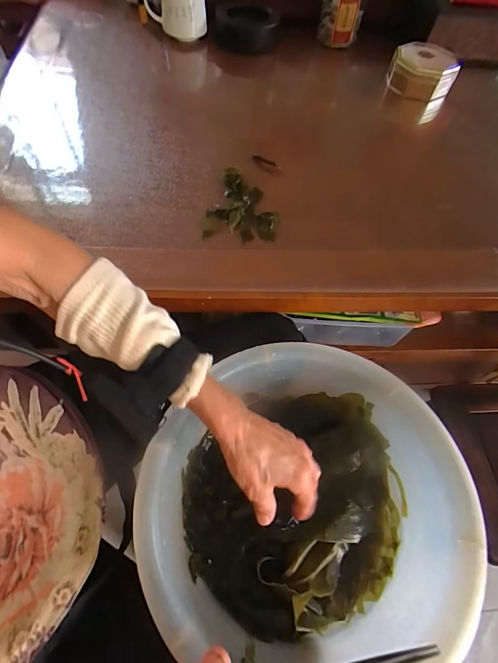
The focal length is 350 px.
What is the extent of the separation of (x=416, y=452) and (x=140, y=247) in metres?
0.416

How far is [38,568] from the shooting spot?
0.955 ft

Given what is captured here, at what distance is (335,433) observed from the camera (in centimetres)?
43.0

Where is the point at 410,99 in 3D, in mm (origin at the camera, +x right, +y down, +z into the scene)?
(333, -480, 716)

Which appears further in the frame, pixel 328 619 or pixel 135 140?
pixel 135 140

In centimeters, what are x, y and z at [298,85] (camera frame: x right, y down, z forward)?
(14.5, -71.9, 101.2)

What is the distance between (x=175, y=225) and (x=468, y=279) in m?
0.403

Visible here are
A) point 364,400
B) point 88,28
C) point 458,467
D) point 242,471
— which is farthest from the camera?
point 88,28

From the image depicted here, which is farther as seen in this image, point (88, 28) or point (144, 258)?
point (88, 28)

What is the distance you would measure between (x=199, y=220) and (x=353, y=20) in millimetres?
649

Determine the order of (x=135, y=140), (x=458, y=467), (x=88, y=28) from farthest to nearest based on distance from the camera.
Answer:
(x=88, y=28)
(x=135, y=140)
(x=458, y=467)

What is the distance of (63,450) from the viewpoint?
1.122ft

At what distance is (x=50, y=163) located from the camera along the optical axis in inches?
82.12

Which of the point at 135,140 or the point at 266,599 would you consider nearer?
the point at 266,599

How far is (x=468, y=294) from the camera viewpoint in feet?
1.496

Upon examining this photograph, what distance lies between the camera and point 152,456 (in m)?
0.343

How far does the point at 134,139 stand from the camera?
0.578 meters

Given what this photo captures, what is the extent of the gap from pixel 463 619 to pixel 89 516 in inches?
13.56

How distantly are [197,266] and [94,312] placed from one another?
192mm

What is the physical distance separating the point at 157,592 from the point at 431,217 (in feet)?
2.080

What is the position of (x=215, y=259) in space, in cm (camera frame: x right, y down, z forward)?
(-4.3, -9.3, 44.6)

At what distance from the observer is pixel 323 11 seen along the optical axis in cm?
75.5

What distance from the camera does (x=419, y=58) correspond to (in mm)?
689
